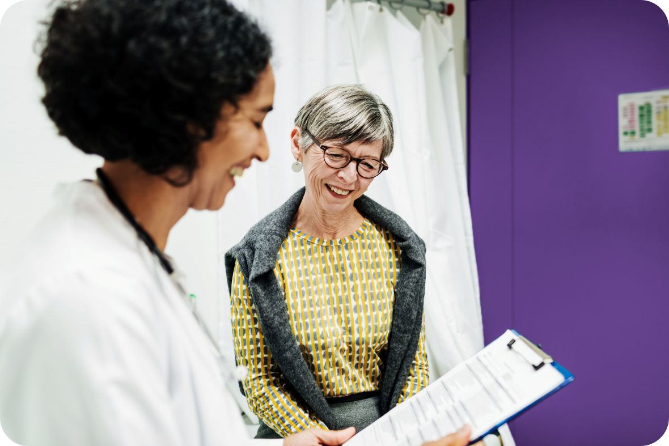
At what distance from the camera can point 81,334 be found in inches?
17.4

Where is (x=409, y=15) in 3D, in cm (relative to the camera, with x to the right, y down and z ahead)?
(33, -91, 201)

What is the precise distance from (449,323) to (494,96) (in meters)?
1.01

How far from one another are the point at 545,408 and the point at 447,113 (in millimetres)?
1349

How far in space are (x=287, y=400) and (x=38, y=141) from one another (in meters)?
0.89

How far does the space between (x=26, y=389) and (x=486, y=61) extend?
206cm

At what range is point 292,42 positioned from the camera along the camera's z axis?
159 centimetres

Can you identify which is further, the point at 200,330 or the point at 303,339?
the point at 303,339

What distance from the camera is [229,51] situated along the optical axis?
1.73ft

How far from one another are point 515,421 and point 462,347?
1.71ft

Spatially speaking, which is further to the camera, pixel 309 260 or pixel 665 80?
pixel 665 80

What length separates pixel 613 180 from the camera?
1799 mm

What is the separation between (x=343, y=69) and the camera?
172cm

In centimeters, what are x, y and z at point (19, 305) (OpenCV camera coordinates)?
(-31, 8, 46)

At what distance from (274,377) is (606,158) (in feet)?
4.99

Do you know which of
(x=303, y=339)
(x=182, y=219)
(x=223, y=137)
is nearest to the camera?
(x=223, y=137)

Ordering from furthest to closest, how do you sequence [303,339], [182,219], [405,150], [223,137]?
[405,150] → [182,219] → [303,339] → [223,137]

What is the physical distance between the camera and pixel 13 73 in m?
1.13

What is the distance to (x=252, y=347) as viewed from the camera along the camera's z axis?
3.64 feet

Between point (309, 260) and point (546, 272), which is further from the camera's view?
point (546, 272)

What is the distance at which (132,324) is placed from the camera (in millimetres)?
460

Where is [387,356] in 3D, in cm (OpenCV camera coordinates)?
(14, 34, 119)

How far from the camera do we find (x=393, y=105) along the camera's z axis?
1808mm
